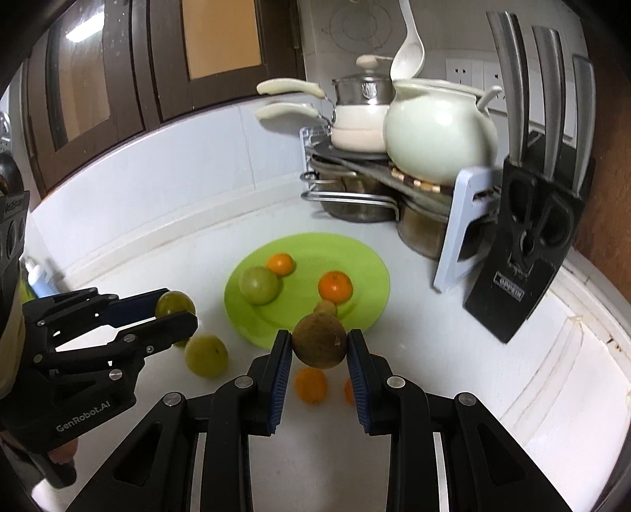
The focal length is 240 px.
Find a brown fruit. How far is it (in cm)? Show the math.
Pixel: (318, 338)
Opposite edges: (319, 312), (319, 368)
Apparent size = 368 - 312 = 56 px
Real size ≈ 2.7 cm
Depth = focal length · real size / apparent size = 240 · 2.7 / 56 = 11.6 cm
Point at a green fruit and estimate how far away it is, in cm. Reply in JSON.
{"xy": [204, 351], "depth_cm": 22.0}
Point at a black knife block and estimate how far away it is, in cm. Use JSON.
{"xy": [507, 292], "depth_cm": 21.1}
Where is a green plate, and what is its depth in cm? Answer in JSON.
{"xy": [316, 253], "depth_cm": 38.5}
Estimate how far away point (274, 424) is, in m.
0.071
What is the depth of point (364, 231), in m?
0.437
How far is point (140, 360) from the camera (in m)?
0.096
